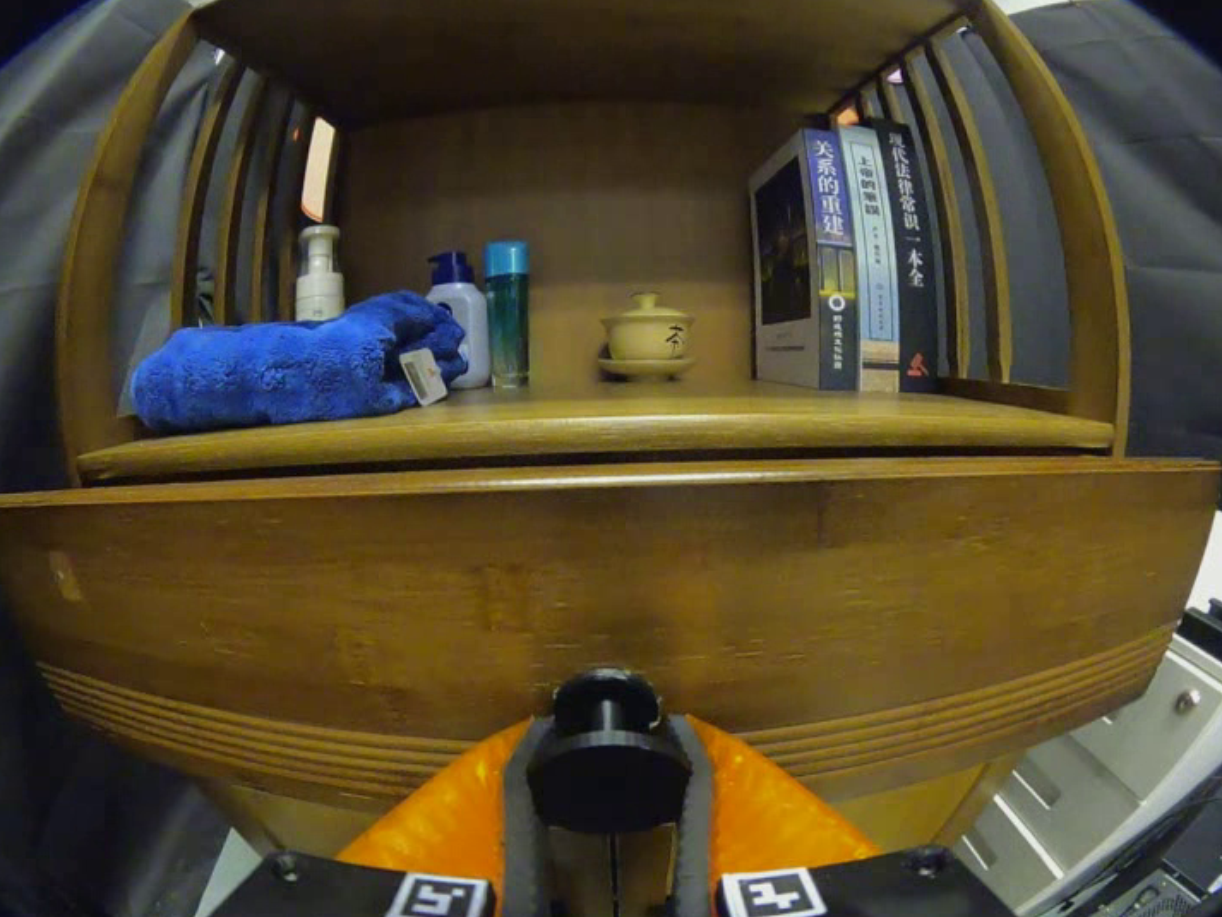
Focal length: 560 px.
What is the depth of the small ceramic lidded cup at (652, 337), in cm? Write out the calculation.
True size ≈ 7.4 cm
Edges: (605, 334), (689, 341)
Size in pixels = sqrt((689 - 605)^2 + (341 - 334)^2) = 84 px
Depth = focal length * true size / size in pixels = 560 * 7.4 / 84 = 49.3 cm
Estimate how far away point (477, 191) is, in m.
0.50
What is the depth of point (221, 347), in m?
0.23
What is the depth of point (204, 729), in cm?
15.5
